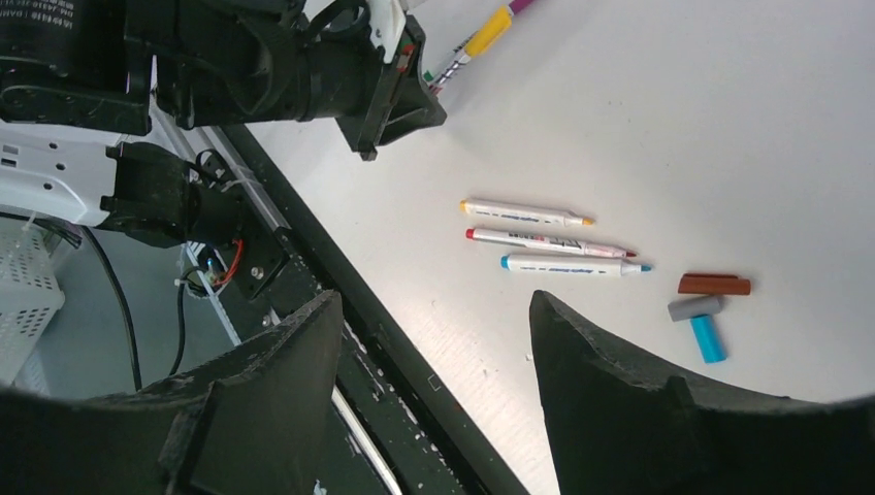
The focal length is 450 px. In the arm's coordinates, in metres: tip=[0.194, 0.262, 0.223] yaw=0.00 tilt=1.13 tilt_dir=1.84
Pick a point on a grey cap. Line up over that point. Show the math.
Grey cap: at (697, 306)
Where the gripper would land: (574, 313)
Error right in the picture: about 0.082 m
Error up in the picture: about 0.003 m
Picture right, in the arm's axes = (cos(yaw), sin(yaw)) = (cos(0.00), sin(0.00)) = (1.000, 0.000)
Picture up, in the arm's axes = (-sin(yaw), cos(yaw)) = (0.000, 1.000)
Move = error right * picture right + error up * picture up = 0.082 * (1.000, 0.000) + 0.003 * (0.000, 1.000) = (0.082, 0.003) m
New position = tip + move = (0.194, 0.262) + (0.082, 0.003) = (0.276, 0.265) m
Distance to move = sqrt(0.082^2 + 0.003^2) = 0.082 m
Lined up to begin with (within 0.02 m)? 0.082 >= 0.02, so no
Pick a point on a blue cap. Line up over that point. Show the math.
Blue cap: at (712, 350)
Where the gripper would land: (574, 313)
Error right in the picture: about 0.089 m
Error up in the picture: about -0.025 m
Picture right, in the arm's axes = (cos(yaw), sin(yaw)) = (cos(0.00), sin(0.00)) = (1.000, 0.000)
Picture up, in the arm's axes = (-sin(yaw), cos(yaw)) = (0.000, 1.000)
Move = error right * picture right + error up * picture up = 0.089 * (1.000, 0.000) + (-0.025) * (0.000, 1.000) = (0.089, -0.025) m
New position = tip + move = (0.194, 0.262) + (0.089, -0.025) = (0.283, 0.237) m
Distance to move = sqrt(0.089^2 + (-0.025)^2) = 0.092 m
Lined up to begin with (within 0.02 m)? 0.092 >= 0.02, so no
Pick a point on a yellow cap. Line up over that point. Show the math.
Yellow cap: at (499, 23)
Where the gripper would land: (574, 313)
Error right in the picture: about -0.047 m
Error up in the picture: about 0.249 m
Picture right, in the arm's axes = (cos(yaw), sin(yaw)) = (cos(0.00), sin(0.00)) = (1.000, 0.000)
Picture up, in the arm's axes = (-sin(yaw), cos(yaw)) = (0.000, 1.000)
Move = error right * picture right + error up * picture up = -0.047 * (1.000, 0.000) + 0.249 * (0.000, 1.000) = (-0.047, 0.249) m
New position = tip + move = (0.194, 0.262) + (-0.047, 0.249) = (0.147, 0.511) m
Distance to move = sqrt((-0.047)^2 + 0.249^2) = 0.253 m
Lined up to begin with (within 0.02 m)? 0.253 >= 0.02, so no
